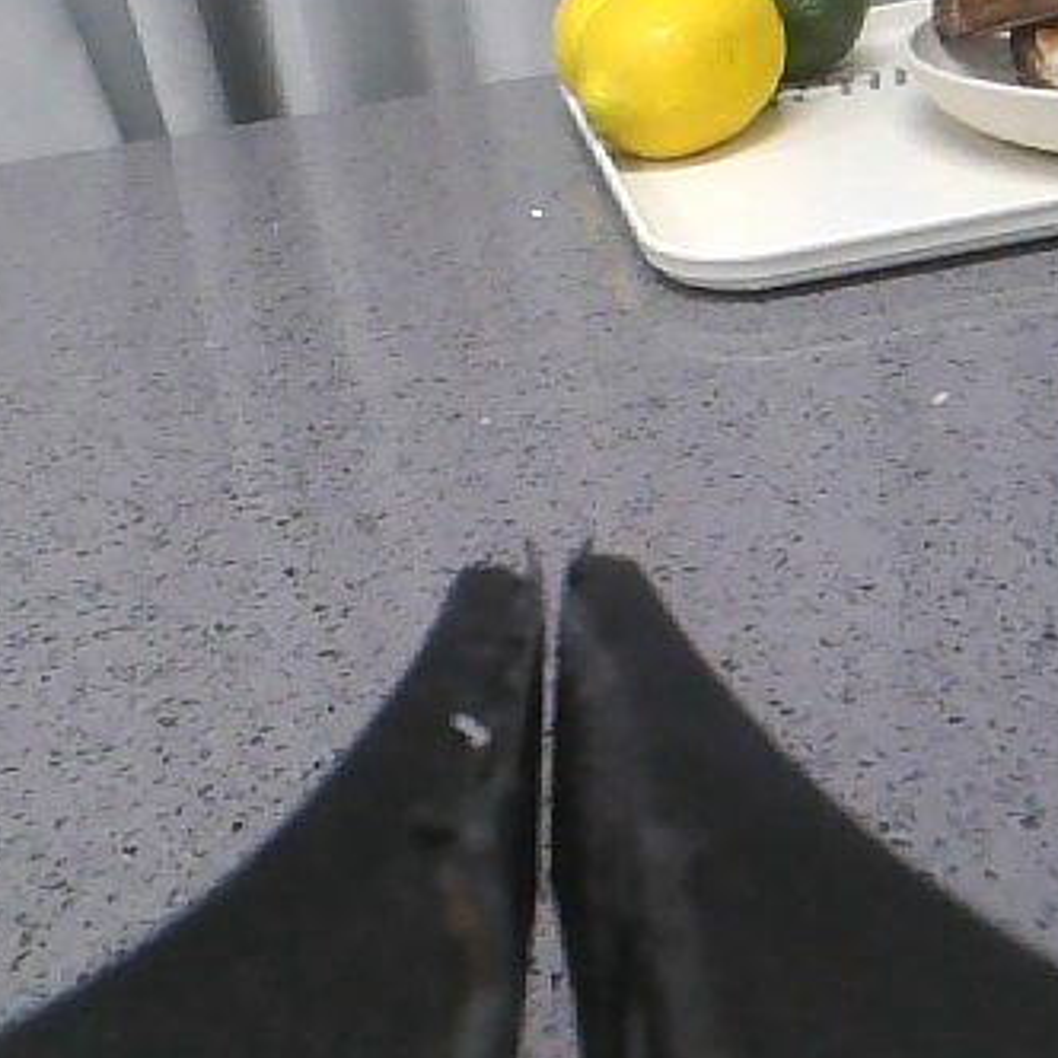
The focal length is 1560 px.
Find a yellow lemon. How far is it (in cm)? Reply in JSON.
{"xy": [680, 52], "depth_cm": 52.3}
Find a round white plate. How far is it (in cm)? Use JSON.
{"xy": [1056, 122], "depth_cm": 46.2}
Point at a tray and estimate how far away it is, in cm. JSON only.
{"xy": [849, 180], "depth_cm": 50.4}
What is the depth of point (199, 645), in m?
0.307
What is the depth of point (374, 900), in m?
0.074
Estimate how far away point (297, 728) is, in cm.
27.6
